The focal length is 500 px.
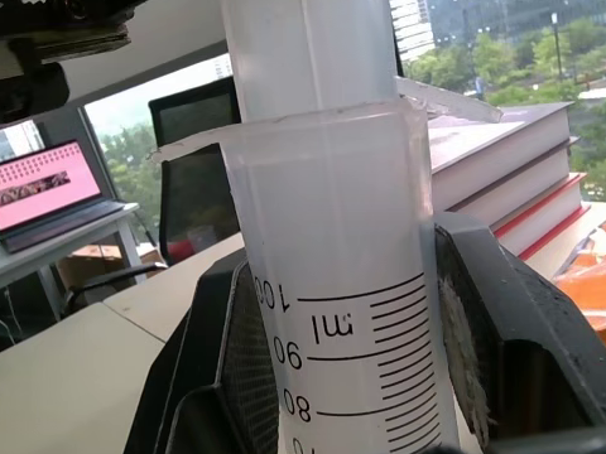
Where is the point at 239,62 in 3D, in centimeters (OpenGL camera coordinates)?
(-1.1, 2.8, -8.4)

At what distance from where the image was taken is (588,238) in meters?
0.314

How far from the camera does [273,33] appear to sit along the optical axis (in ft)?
0.257

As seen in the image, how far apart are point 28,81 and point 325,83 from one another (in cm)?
6.8

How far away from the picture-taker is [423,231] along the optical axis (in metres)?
0.085

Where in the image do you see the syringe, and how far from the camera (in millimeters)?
(338,302), 81 millimeters

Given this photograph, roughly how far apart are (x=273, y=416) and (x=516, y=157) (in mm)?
386

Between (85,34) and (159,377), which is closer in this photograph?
(159,377)

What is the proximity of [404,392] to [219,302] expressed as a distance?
3.6cm

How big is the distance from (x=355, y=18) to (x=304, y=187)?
2.8cm

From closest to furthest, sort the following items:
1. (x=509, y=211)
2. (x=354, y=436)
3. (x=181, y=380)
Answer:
(x=181, y=380) < (x=354, y=436) < (x=509, y=211)

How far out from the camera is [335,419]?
0.287ft

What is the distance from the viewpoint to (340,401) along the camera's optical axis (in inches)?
3.40

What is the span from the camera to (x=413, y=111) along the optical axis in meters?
0.079

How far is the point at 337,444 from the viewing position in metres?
0.088

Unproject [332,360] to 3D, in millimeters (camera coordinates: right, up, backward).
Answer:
(5, -23, -85)

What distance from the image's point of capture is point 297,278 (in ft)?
0.269
